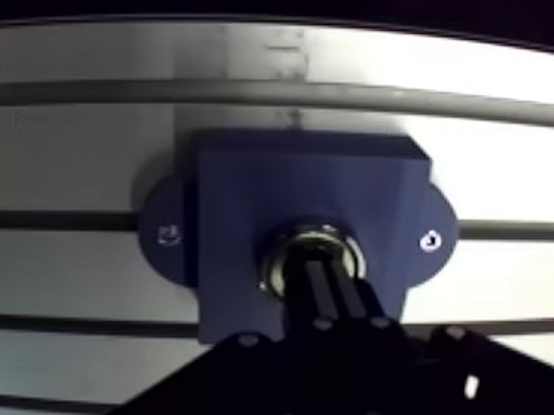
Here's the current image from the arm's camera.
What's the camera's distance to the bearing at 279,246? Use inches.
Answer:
About 7.2 inches from the camera.
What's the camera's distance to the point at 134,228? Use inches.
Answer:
About 8.4 inches from the camera.
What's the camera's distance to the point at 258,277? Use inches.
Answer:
About 7.5 inches from the camera.
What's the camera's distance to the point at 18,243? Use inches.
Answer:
About 8.2 inches from the camera.
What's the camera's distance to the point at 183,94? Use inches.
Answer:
About 7.6 inches from the camera.
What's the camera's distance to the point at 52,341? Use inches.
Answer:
About 9.0 inches from the camera.
